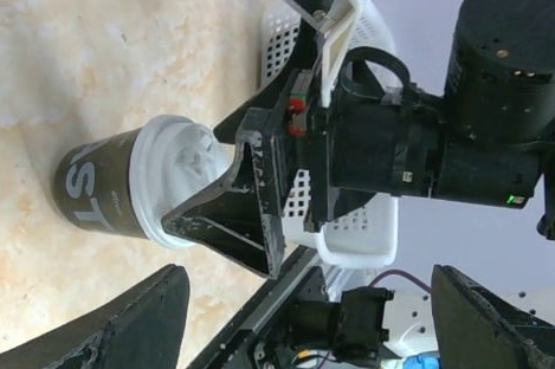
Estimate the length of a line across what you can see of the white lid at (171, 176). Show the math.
True size ≈ 8.1 cm
Opposite edges: (146, 234), (195, 123)
Size in the image = √((195 - 146)² + (234 - 123)²) = 121 px
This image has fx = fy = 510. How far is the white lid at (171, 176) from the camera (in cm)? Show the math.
Distance = focal length · true size / size in the image = 510 · 8.1 / 121 = 34.1 cm
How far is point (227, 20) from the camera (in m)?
0.571
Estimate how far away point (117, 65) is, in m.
0.428
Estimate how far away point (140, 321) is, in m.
0.105
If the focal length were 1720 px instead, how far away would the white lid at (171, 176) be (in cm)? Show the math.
Distance = focal length · true size / size in the image = 1720 · 8.1 / 121 = 115.1 cm
